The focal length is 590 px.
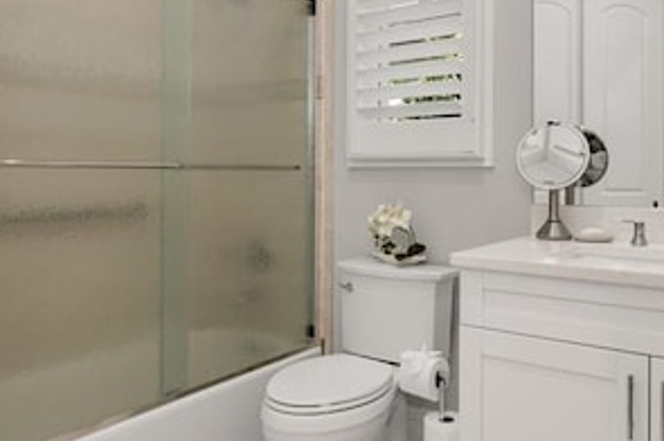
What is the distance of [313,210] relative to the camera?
252cm

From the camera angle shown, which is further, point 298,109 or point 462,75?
point 298,109

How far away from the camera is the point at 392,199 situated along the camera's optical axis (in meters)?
2.27

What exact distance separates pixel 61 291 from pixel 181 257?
422 millimetres

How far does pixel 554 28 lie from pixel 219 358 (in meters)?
1.65

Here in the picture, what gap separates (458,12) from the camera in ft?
6.65

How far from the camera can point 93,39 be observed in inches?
70.4

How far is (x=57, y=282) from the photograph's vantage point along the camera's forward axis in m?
1.77

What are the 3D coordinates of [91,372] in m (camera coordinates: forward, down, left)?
(1.86, 0.44, 0.70)

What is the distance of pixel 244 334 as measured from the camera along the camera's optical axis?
7.65 feet

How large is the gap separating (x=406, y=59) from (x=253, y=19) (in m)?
0.61

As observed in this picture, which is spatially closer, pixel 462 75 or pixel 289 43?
pixel 462 75

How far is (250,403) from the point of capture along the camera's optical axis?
7.49 feet

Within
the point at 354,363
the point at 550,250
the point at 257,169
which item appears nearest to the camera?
the point at 550,250

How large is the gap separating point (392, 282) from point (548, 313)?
746mm

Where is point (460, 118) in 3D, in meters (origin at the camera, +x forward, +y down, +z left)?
(2.04, -0.37, -0.46)

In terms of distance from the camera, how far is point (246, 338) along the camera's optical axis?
2.34 metres

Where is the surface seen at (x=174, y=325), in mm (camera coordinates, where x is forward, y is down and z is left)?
(2098, 348, 524)

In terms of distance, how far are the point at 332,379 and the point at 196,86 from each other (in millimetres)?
1102

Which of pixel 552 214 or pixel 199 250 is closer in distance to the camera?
pixel 552 214

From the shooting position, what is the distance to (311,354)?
251cm

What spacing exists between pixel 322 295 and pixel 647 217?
4.28 ft

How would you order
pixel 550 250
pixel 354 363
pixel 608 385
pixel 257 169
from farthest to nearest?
1. pixel 257 169
2. pixel 354 363
3. pixel 550 250
4. pixel 608 385
